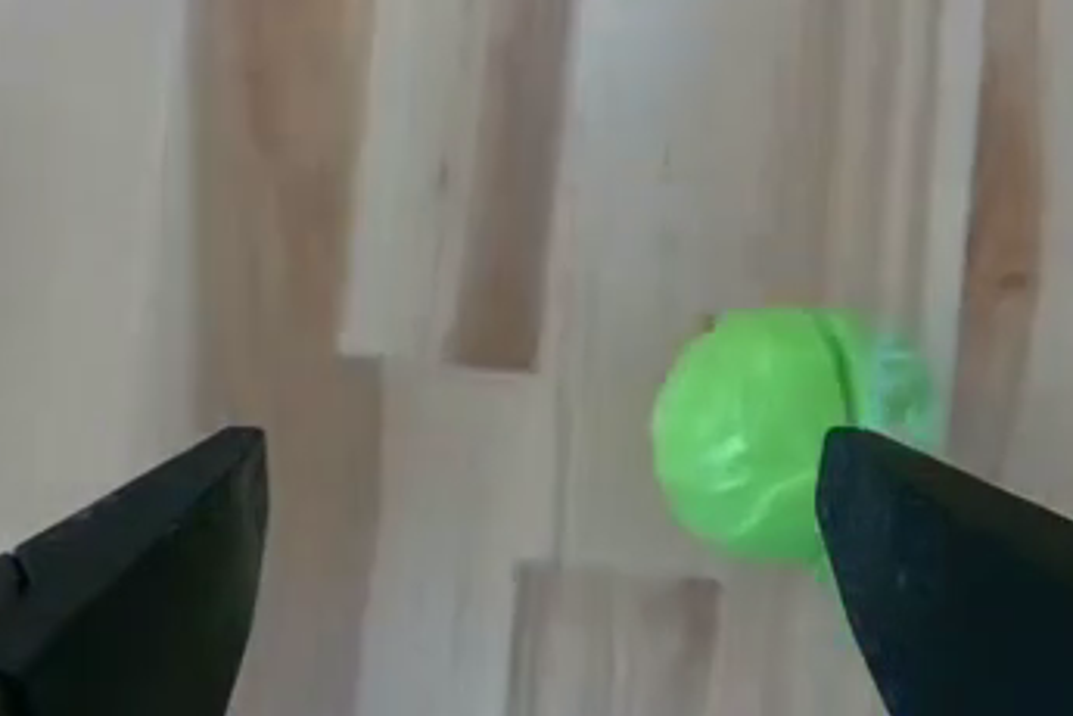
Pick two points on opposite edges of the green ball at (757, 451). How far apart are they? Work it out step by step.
Physical span ≈ 5.1 cm
Opposite edges: (689, 531), (867, 327)
Apparent span = √((867 − 689)² + (531 − 327)²) = 271 px
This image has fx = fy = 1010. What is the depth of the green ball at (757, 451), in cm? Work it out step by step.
Depth = focal length × physical span ÷ apparent span = 1010 × 5.1 ÷ 271 = 19.0 cm
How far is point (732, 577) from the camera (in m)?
0.220
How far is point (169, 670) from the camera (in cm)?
7.9
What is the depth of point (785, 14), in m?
0.224
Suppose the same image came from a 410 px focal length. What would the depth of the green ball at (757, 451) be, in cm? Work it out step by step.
Depth = focal length × physical span ÷ apparent span = 410 × 5.1 ÷ 271 = 7.7 cm
